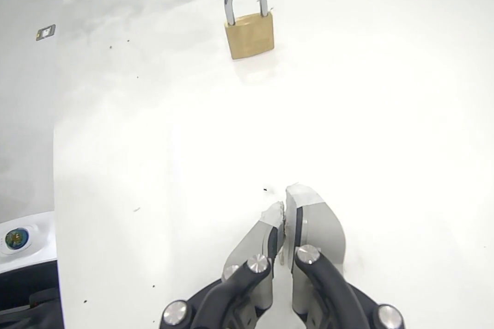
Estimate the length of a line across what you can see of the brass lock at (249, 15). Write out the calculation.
Actual size ≈ 4.1 cm
Edge pixels: (226, 20), (270, 11)
Apparent size = sqrt((270 - 226)^2 + (20 - 11)^2) = 45 px
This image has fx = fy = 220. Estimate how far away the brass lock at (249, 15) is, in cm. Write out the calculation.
Distance from the camera = focal length * actual size / apparent size = 220 * 4.1 / 45 = 20.0 cm
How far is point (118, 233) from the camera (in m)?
0.164
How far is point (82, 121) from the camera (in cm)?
20.4
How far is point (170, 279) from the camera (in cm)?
14.8
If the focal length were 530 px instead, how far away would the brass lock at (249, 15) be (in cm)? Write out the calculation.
Distance from the camera = focal length * actual size / apparent size = 530 * 4.1 / 45 = 48.3 cm
